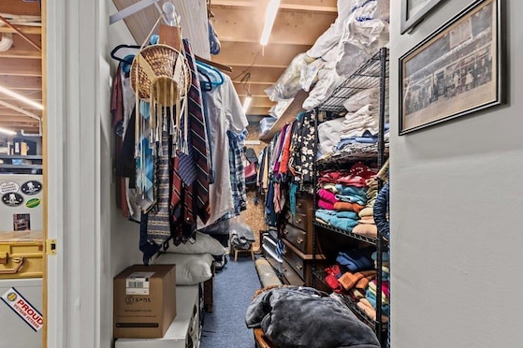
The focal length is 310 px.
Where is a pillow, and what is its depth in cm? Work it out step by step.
Pixel: (188, 267)
Edges: (153, 259), (212, 274)
Size in the image = sqrt((212 - 153)**2 + (274 - 259)**2) = 61 px
True size ~ 37.2 cm
Depth = focal length * true size / size in the image = 310 * 37.2 / 61 = 189.0 cm
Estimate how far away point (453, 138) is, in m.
0.89
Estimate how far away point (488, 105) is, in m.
0.79
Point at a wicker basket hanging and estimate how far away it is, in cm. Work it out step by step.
Pixel: (162, 89)
Edges: (159, 17), (172, 153)
Size in the image = sqrt((172 - 159)**2 + (153 - 17)**2) = 137 px
True size ~ 53.8 cm
Depth = focal length * true size / size in the image = 310 * 53.8 / 137 = 121.7 cm
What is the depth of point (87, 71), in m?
1.21
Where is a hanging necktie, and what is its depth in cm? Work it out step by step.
Pixel: (197, 138)
Edges: (186, 39), (203, 221)
Size in the image = sqrt((203 - 186)**2 + (221 - 39)**2) = 183 px
True size ~ 78.3 cm
Depth = focal length * true size / size in the image = 310 * 78.3 / 183 = 132.6 cm
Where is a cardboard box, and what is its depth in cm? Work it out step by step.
Pixel: (144, 301)
Edges: (130, 337), (158, 265)
Size in the image = sqrt((158 - 130)**2 + (337 - 265)**2) = 77 px
True size ~ 33.7 cm
Depth = focal length * true size / size in the image = 310 * 33.7 / 77 = 135.7 cm
